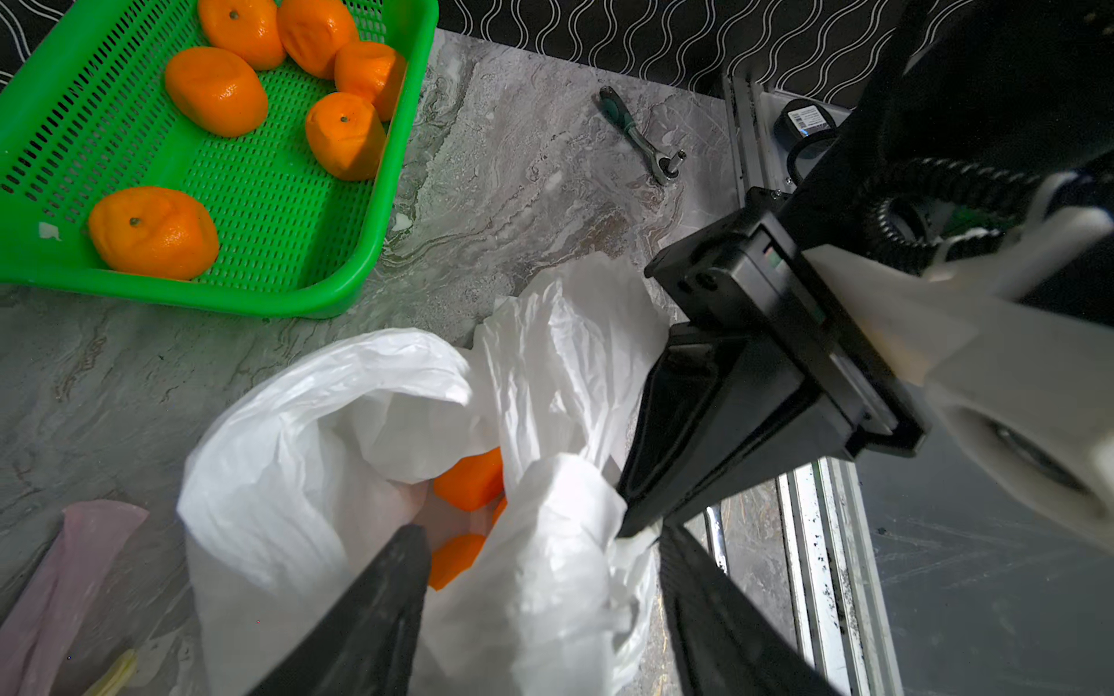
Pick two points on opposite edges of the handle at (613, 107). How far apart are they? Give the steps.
Physical size ≈ 6.3 cm
Edge pixels: (601, 89), (629, 129)
Size in the image = √((629 - 601)² + (129 - 89)²) = 49 px
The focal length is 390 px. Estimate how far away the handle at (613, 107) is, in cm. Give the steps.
Distance = focal length · physical size / size in the image = 390 · 6.3 / 49 = 50.1 cm
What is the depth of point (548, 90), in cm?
51.2
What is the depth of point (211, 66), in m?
0.363
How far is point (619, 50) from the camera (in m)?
0.581
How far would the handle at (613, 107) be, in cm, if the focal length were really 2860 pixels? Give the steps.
Distance = focal length · physical size / size in the image = 2860 · 6.3 / 49 = 367.7 cm
